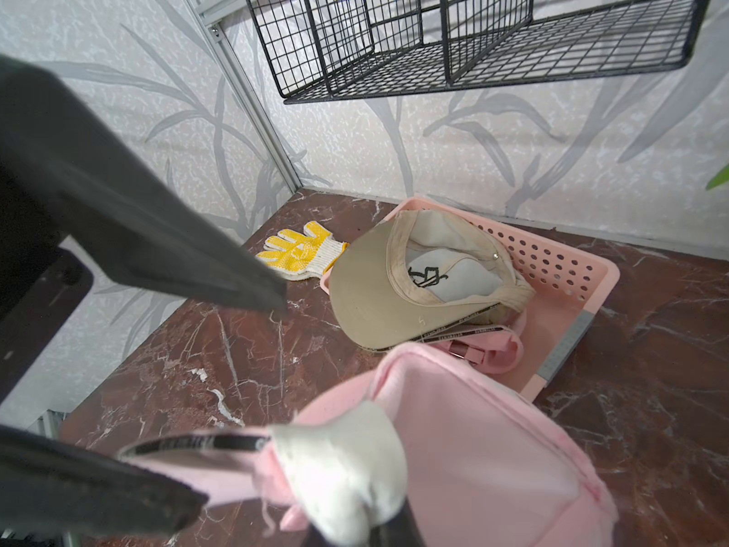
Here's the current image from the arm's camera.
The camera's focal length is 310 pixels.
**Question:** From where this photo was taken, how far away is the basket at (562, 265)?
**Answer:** Somewhere near 36.3 cm.

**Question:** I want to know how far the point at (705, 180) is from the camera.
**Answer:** The depth is 35.9 cm.

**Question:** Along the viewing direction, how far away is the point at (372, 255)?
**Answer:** It's roughly 40.1 cm from the lens.

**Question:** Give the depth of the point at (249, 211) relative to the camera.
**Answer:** 82.6 cm.

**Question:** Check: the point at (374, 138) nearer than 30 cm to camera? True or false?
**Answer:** False.

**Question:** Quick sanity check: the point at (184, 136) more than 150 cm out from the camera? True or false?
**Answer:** False.

